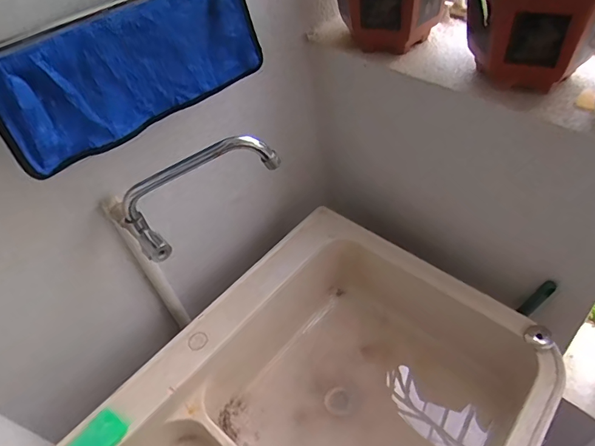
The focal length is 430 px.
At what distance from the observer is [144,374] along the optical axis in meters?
0.801

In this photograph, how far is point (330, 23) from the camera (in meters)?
0.839

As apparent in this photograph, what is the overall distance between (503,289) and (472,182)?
0.266m

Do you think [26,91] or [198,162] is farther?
[198,162]

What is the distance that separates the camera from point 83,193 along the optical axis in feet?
2.251

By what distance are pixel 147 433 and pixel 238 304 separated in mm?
276

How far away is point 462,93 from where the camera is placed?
26.61 inches

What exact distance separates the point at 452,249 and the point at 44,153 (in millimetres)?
788

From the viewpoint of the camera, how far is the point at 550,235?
0.742m

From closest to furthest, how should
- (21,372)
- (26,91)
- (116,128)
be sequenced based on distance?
1. (26,91)
2. (116,128)
3. (21,372)

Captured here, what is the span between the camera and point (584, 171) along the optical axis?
611mm

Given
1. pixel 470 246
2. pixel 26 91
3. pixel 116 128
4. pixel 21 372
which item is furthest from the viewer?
pixel 470 246

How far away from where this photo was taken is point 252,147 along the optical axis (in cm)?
60.5

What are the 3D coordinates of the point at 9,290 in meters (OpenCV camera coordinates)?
(-0.429, 0.100, 0.697)

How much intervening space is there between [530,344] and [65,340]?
848mm

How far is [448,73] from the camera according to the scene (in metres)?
0.704

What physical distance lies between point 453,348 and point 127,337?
67.4cm

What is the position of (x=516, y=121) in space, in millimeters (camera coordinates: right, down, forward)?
(351, -162, 651)

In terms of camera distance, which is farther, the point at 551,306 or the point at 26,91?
the point at 551,306

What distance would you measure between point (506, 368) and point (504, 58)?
1.868ft

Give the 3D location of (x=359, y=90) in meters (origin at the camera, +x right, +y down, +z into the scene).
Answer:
(0.125, -0.264, 0.834)

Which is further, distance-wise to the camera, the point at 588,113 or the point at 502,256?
the point at 502,256

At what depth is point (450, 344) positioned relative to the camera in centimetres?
89.0
